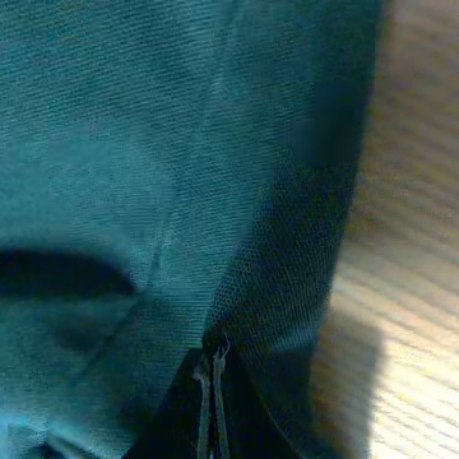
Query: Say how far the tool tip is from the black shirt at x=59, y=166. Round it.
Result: Around 0.06 m.
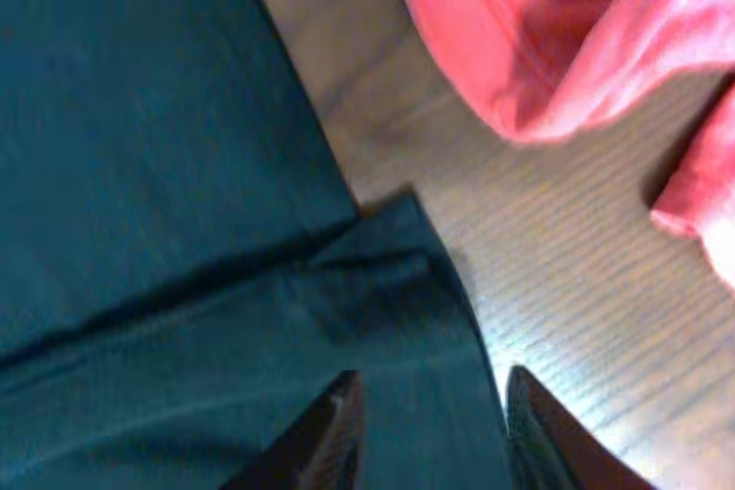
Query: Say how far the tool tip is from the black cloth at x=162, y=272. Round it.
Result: Around 0.12 m.
